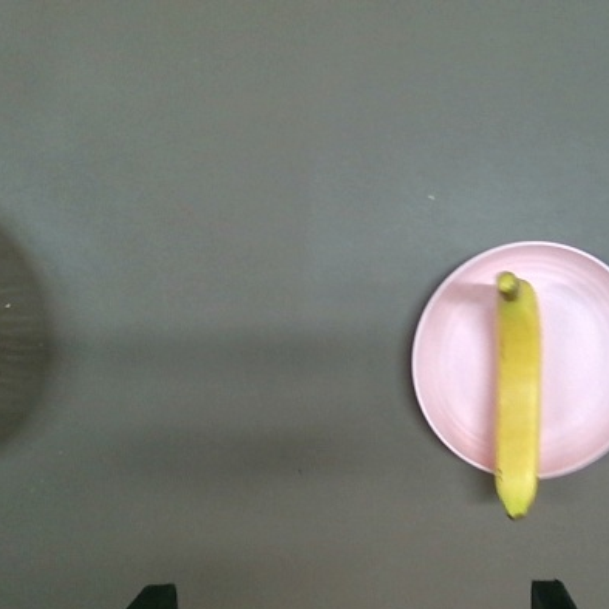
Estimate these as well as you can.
- How much is the width of the banana? Use centimeters. Roughly is fine. Number only.
= 4
- Longest side of the banana — how long? Use centimeters. Roughly is fine. Number only.
= 20
- The banana at (x=518, y=394) is how far from the pink plate at (x=598, y=347)? Use centimeters. Roughly is fine. Number only.
= 8
- The banana is how far from the camera? Use centimeters. Roughly is fine. Number only.
= 50
